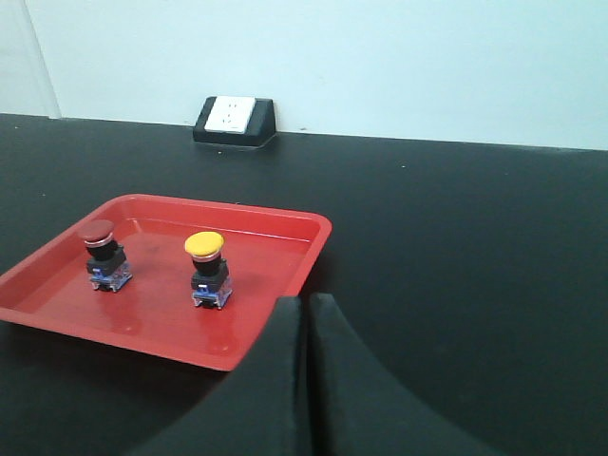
Q1. From the camera, how far is point (524,115)?
[A] 0.81m [B] 0.20m [C] 0.40m [D] 0.10m
A1. A

Q2. Point (334,264) — depth?
[A] 0.56m [B] 0.15m [C] 0.29m
A2. A

Q3. How far apart are point (245,244) and point (524,115) in real space, point to point?
[A] 0.31m [B] 0.54m
A3. B

Q4. How big is the depth gap between point (535,178) and point (304,245)?
[A] 0.38m [B] 0.12m [C] 0.22m [D] 0.07m
A4. B

Q5. Which of point (395,142) and point (245,244) is at the front, depth-wise?
[A] point (395,142) [B] point (245,244)
A5. B

Q6. How far does the camera sit from point (412,330)?
[A] 0.26m [B] 0.46m
A6. B

Q7. How far is point (334,264) from point (412,330)?
[A] 0.03m [B] 0.13m [C] 0.06m [D] 0.29m
A7. B

